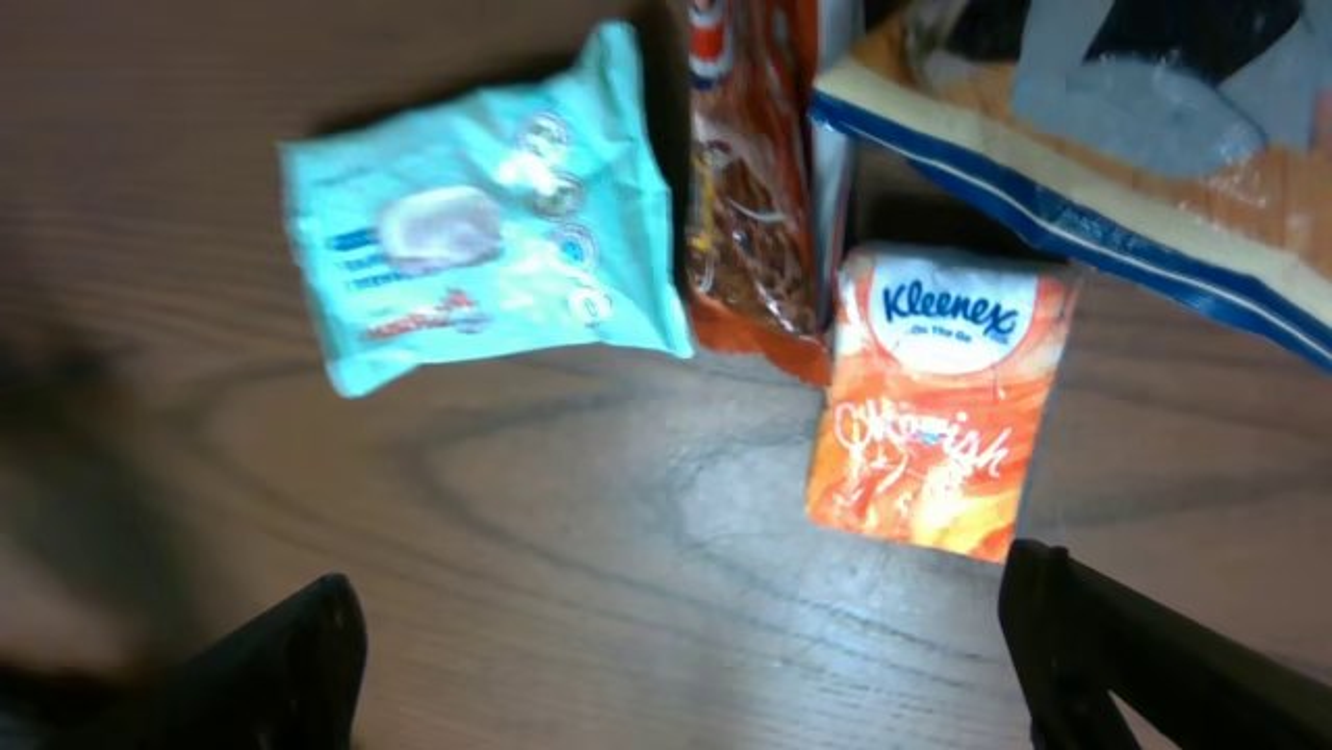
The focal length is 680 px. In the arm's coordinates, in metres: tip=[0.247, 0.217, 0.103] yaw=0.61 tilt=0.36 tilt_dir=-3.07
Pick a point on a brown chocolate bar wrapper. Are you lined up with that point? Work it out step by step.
Brown chocolate bar wrapper: pixel (752, 230)
Spot straight below the gripper: (780, 400)
Gap right in the image ~ -0.003 m
Gap up in the image ~ 0.050 m
Image right, in the arm's axes = (cos(yaw), sin(yaw)) = (cos(0.61), sin(0.61)) = (0.820, 0.573)
Image up, in the arm's axes = (-sin(yaw), cos(yaw)) = (-0.573, 0.820)
Move = gap right * image right + gap up * image up = -0.003 * (0.820, 0.573) + 0.050 * (-0.573, 0.820) = (-0.031, 0.039) m
Goal = tip + move = (0.247, 0.217) + (-0.031, 0.039) = (0.216, 0.256) m
Length of the move = sqrt((-0.031)**2 + 0.039**2) = 0.050 m
Lined up (within 0.02 m)? 0.050 >= 0.02, so no
